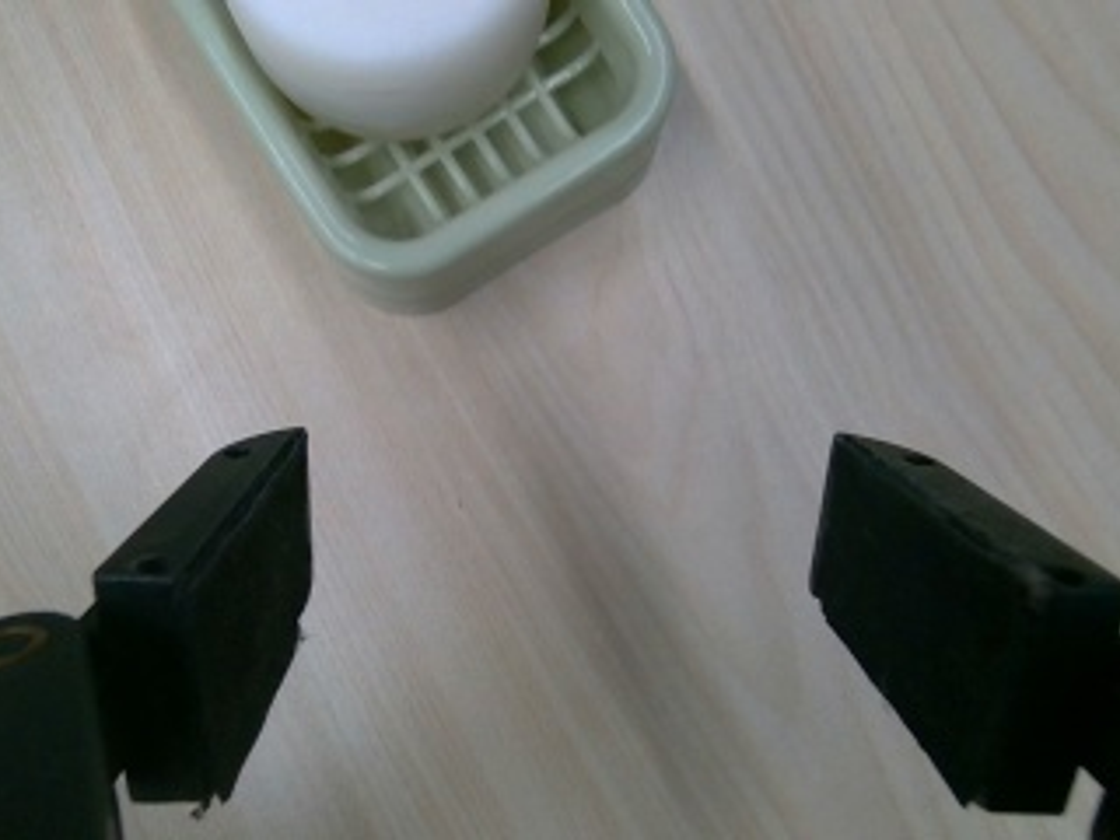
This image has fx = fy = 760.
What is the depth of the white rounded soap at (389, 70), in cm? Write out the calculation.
True span ≈ 4.9 cm
Edge pixels: (267, 70), (519, 70)
Apparent span = 519 - 267 = 252 px
Distance from the camera = focal length × true span / apparent span = 760 × 4.9 / 252 = 14.8 cm
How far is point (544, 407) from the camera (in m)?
0.185
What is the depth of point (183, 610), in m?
0.066
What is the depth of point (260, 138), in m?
0.155
